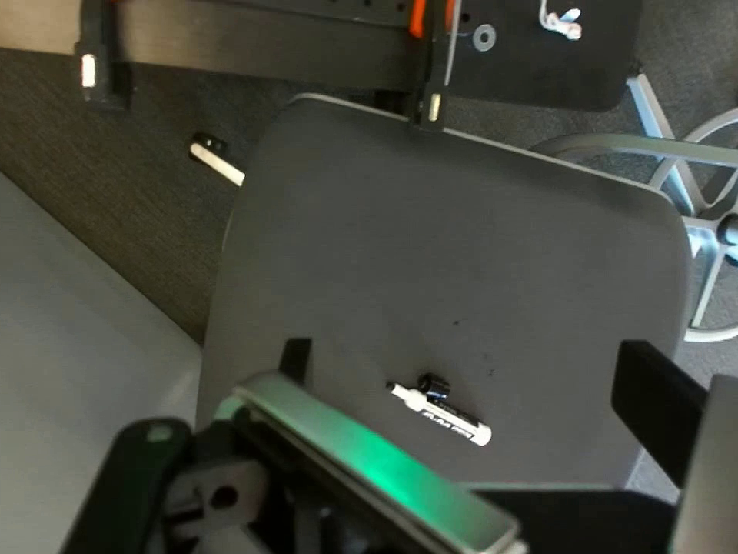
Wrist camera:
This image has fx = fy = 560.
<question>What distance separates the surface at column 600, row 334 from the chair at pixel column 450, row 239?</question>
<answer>19.2 centimetres</answer>
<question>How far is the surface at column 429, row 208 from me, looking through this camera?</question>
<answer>46.6 centimetres</answer>
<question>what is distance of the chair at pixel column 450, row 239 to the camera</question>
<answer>48.0 centimetres</answer>
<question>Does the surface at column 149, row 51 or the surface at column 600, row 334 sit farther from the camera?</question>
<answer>the surface at column 600, row 334</answer>
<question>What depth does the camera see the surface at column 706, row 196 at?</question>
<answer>129.3 centimetres</answer>
